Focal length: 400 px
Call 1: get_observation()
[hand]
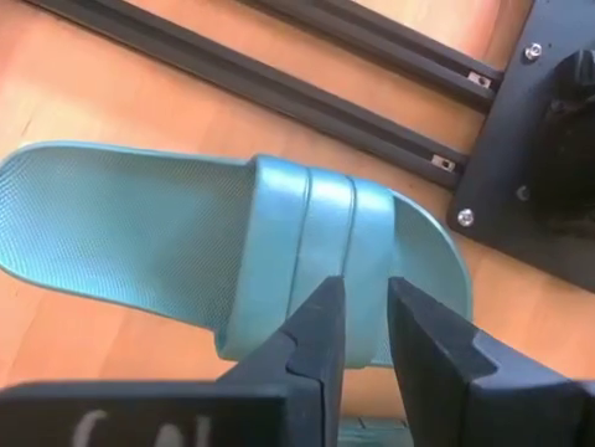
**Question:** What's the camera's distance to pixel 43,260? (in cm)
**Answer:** About 22.2 cm from the camera.

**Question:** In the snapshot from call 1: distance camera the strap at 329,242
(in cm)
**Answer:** 19.3 cm, roughly.

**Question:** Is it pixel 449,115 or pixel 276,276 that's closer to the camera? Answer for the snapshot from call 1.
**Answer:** Looks like pixel 276,276.

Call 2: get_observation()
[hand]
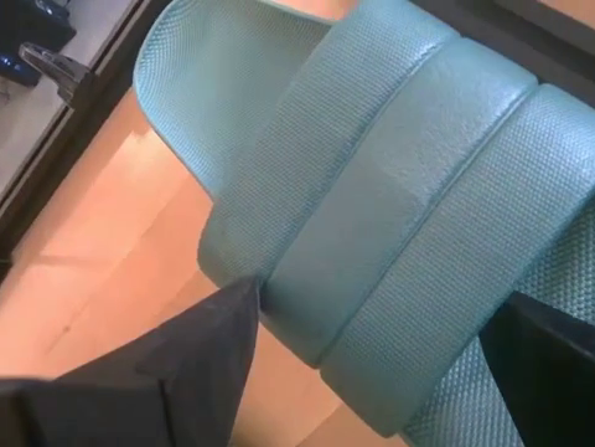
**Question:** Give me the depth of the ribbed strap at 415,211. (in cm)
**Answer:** About 8.8 cm from the camera.

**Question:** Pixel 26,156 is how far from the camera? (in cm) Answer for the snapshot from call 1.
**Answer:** Approximately 22.2 cm.

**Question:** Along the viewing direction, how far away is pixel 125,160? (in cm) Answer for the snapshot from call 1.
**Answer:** I'd estimate 22.7 cm.

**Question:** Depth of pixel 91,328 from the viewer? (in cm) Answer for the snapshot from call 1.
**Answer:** Depth: 25.0 cm.

